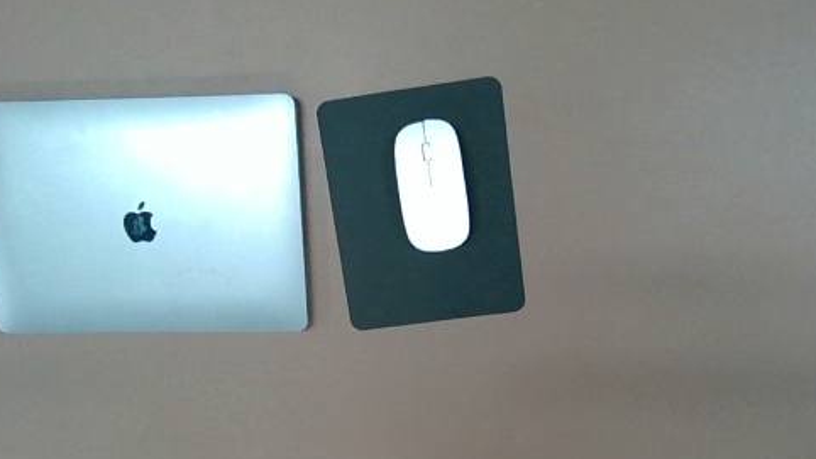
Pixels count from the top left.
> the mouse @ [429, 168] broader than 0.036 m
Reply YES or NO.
YES
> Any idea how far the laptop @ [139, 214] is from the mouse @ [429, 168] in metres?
0.269 m or so.
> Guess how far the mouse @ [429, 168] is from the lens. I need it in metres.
Close to 0.569 m.
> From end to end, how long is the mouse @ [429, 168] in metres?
I make the mouse @ [429, 168] about 0.114 m.
